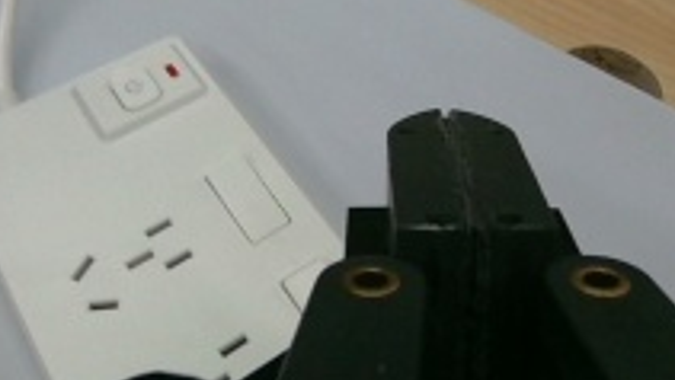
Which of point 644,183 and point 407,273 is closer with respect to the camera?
point 407,273

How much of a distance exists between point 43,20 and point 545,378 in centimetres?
27.5

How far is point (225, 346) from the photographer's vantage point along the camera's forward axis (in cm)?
19.2

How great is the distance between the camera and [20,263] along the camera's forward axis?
8.13 inches

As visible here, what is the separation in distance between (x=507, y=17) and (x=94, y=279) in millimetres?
219

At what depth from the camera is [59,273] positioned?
0.204 m

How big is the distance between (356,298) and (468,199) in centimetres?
2.2

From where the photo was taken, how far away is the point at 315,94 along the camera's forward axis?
270 mm

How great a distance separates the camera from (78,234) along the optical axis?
0.211m

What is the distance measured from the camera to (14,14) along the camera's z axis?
0.887 feet

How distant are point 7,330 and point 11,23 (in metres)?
0.119

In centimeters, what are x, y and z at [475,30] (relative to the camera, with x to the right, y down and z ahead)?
(5.9, -6.8, 28.8)

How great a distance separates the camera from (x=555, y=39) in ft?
1.034

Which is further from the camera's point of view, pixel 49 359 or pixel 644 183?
pixel 644 183

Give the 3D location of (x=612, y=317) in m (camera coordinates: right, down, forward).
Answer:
(0.026, 0.012, 0.066)

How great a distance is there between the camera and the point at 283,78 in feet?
0.898
